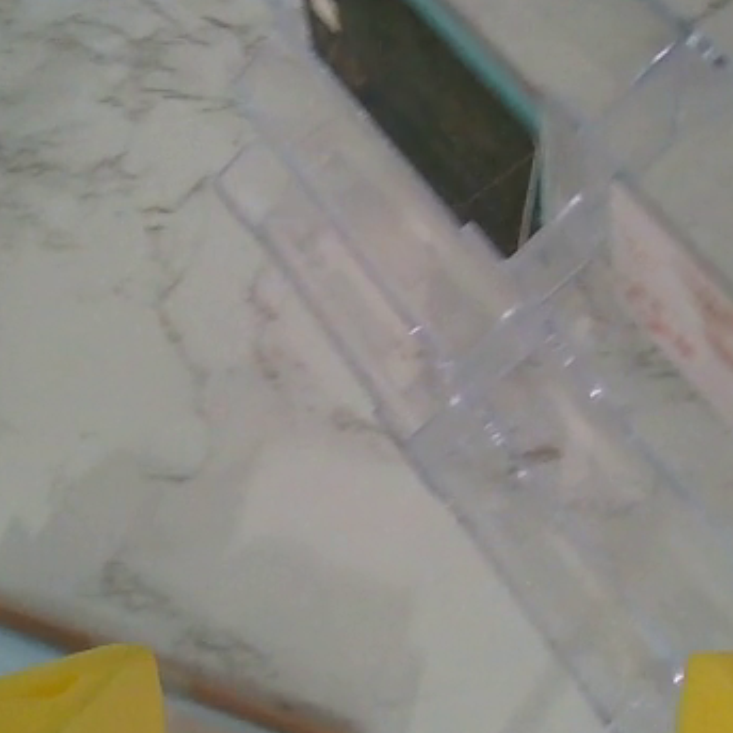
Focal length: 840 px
> Ignoring left-right and up-down, how far ahead of the fingers along the gripper's pointing direction is the dark card near (405, 84)?
109 mm.
> How much higher or lower than the tool line is the dark card near (405, 84), as seen by the wrist camera?
53 mm up.
> What lateral offset do the fingertips have to make up to be aligned with the dark card near (405, 84)?
4 mm to the left.
